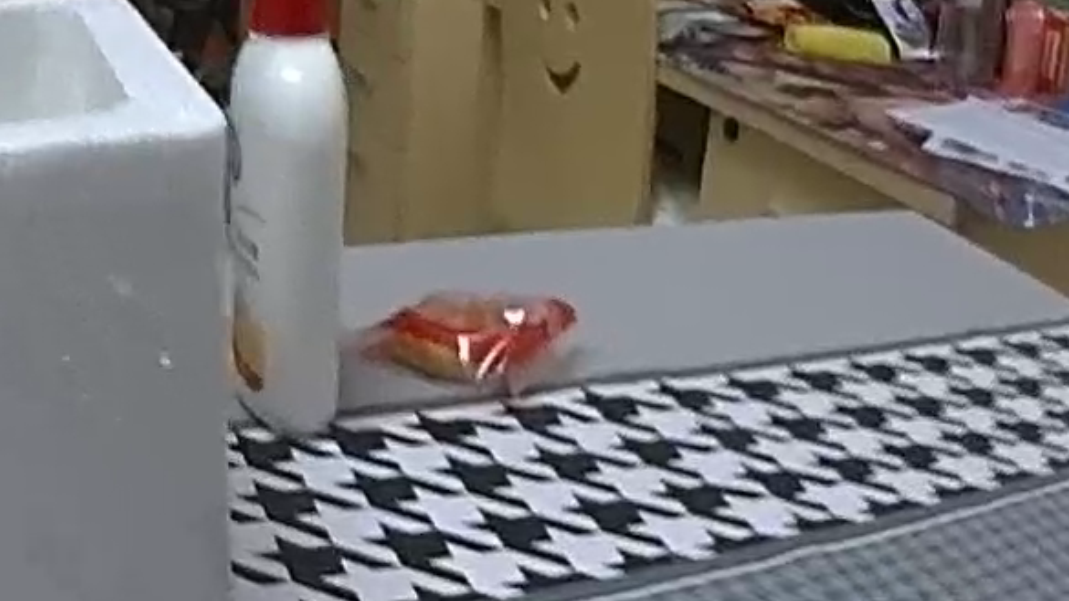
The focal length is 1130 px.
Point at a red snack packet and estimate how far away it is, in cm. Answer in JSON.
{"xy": [481, 342], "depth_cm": 46.2}
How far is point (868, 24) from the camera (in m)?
1.337
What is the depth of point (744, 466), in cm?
42.2
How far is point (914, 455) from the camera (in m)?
0.439
